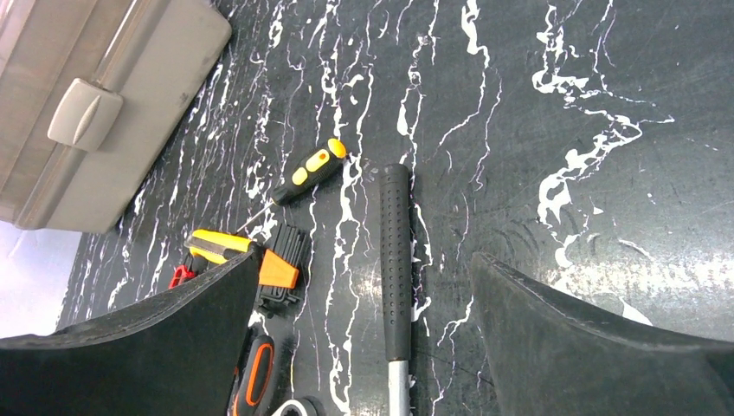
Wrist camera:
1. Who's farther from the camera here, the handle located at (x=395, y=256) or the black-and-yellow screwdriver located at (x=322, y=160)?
the black-and-yellow screwdriver
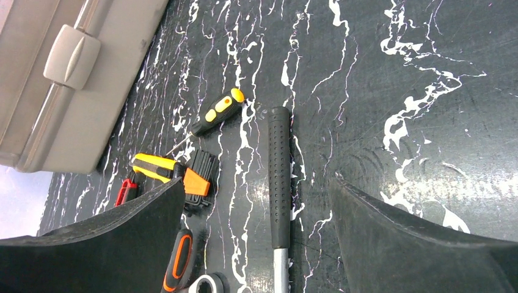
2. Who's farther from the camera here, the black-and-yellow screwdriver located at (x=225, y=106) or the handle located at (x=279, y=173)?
the black-and-yellow screwdriver
